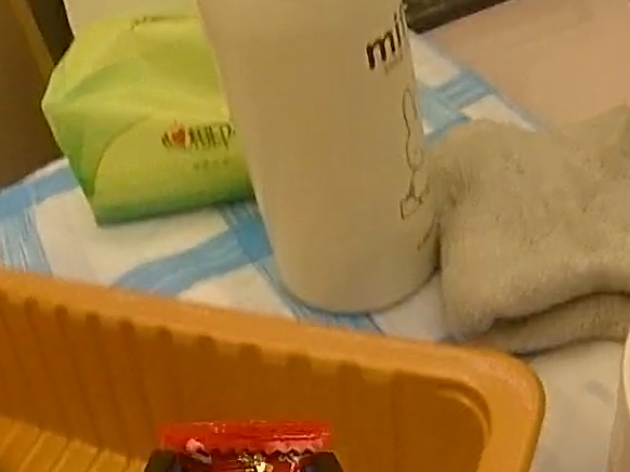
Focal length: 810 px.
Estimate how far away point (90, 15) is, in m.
0.372
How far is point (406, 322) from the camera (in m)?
0.310
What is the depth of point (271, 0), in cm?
23.2
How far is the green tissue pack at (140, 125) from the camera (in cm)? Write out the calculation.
Real span ≈ 9.8 cm
Opposite edges: (107, 18), (168, 212)
Span in pixels = √((168 - 107)² + (212 - 18)²) = 203 px
Distance = focal length × real span / span in pixels = 810 × 9.8 / 203 = 39.1 cm
